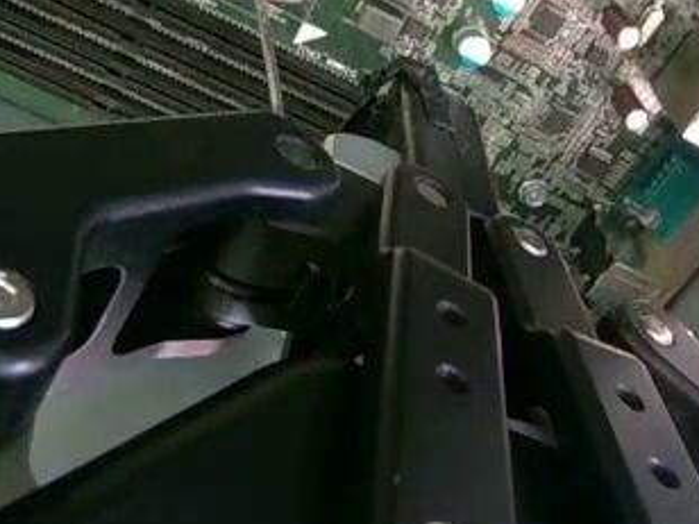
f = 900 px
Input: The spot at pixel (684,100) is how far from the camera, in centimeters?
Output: I'd say 20.7 cm.
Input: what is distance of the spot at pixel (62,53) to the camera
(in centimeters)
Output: The depth is 22.0 cm.
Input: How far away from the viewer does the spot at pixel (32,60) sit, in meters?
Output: I'd say 0.222 m.
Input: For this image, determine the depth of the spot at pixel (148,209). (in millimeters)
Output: Its depth is about 92 mm.
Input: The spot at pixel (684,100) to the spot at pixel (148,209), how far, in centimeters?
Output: Roughly 15.5 cm.
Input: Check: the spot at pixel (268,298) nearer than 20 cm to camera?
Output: yes
